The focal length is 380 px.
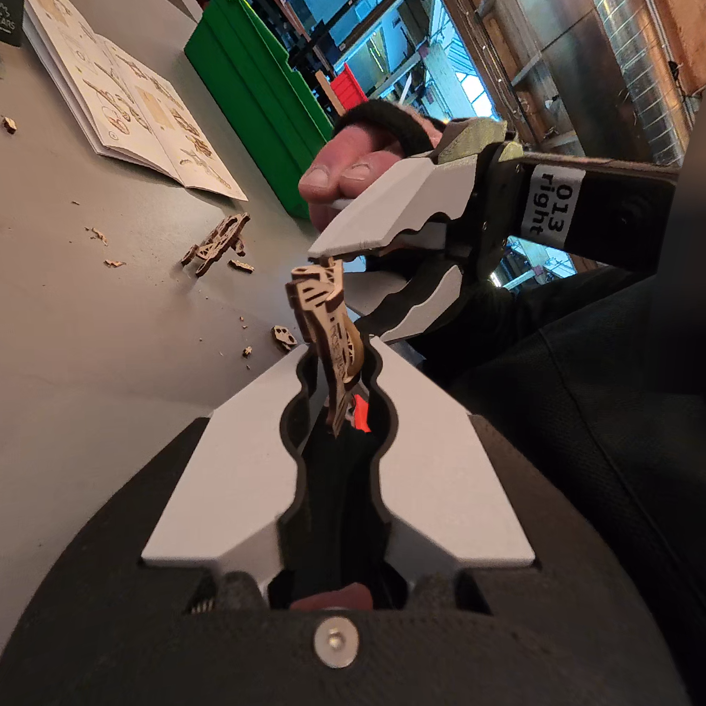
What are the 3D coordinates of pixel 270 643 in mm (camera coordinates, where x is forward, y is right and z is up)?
(46, -11, -38)

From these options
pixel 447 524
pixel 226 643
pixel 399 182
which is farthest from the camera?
pixel 399 182

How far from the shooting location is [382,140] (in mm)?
174

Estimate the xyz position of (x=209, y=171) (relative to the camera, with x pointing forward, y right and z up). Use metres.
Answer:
(0.394, -0.148, 0.184)

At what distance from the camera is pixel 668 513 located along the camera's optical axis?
0.19m

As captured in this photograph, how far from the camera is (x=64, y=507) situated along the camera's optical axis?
5.37 inches

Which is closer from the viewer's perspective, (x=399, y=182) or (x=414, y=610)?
(x=414, y=610)

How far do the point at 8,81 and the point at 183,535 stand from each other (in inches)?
12.48

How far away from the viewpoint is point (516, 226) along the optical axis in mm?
241

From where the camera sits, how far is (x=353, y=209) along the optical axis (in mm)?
140

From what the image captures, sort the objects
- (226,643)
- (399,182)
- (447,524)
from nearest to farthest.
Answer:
(226,643), (447,524), (399,182)

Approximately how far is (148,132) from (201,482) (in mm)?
364

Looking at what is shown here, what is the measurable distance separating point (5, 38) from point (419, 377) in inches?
12.85

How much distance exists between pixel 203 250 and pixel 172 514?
0.869 feet

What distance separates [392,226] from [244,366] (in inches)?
7.03

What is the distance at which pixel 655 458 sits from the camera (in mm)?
209

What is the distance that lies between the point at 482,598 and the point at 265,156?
0.61 m

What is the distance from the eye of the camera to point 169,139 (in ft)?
1.19

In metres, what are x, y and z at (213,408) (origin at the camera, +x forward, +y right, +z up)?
(0.232, -0.089, -0.036)

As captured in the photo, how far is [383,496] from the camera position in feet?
0.23

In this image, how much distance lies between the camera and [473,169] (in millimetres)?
181
